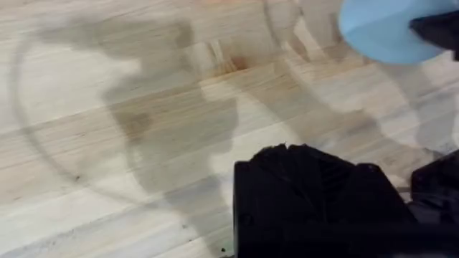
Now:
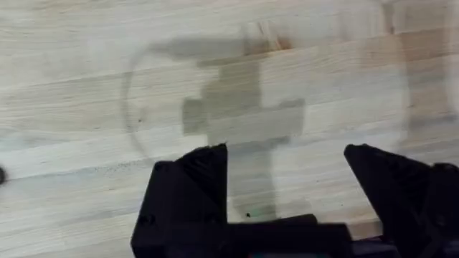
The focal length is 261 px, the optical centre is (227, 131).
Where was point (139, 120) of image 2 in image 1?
[77, 177]
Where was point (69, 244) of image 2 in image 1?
out of view
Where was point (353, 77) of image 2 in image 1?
[310, 90]
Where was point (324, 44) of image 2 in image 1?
[279, 60]
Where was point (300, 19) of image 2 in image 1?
[252, 35]
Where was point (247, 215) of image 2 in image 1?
[222, 250]
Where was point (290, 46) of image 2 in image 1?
[245, 65]
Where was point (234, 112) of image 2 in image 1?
[194, 146]
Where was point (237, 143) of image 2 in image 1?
[202, 179]
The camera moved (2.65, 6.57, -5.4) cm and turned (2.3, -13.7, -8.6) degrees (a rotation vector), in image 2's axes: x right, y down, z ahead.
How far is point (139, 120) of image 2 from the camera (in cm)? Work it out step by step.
Match in image 1: (77, 177)
Lens distortion: small
Corrected for the turn = (77, 177) rotated by (-2.3, 13.7, 8.6) degrees = (145, 166)
Disparity in y = 166 - 120 = 46 px
Pixels from centre = 166 - 131 = 35 px
Depth = (focal length · move down - pixels from centre · move ahead) / disparity = (261 · 6.57 - 35 · (-5.4)) / 46 = (1714.77 - (-189)) / 46 = 1903.77 / 46 = 41.4 cm
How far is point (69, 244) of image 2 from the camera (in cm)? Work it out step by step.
Match in image 1: out of view, so can't triangulate
Depth by eye ≈ 44.7 cm
